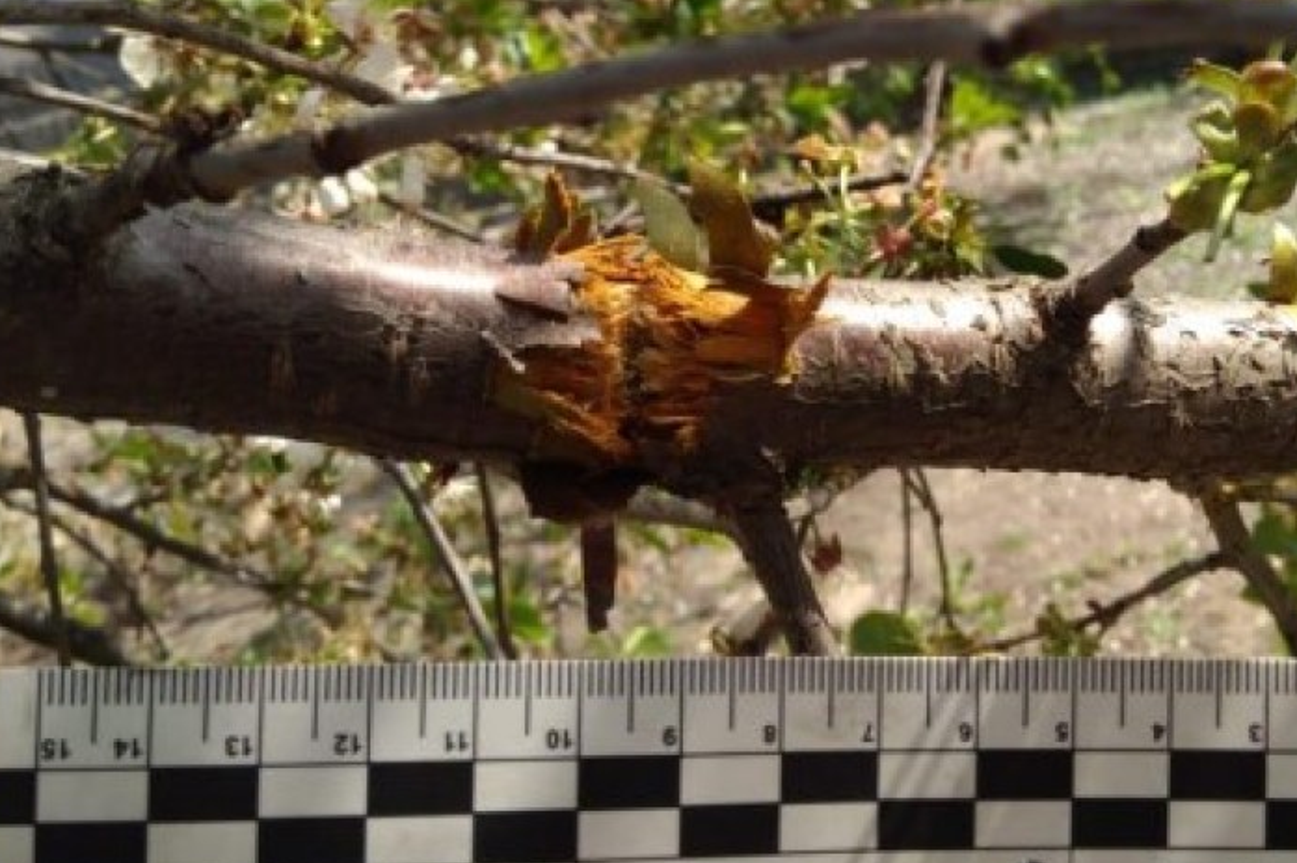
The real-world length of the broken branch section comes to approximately 3.7 cm.
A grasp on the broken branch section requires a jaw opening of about 2.5 cm.
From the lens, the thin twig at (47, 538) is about 33.6 cm away.
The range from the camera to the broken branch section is 28.1 cm.
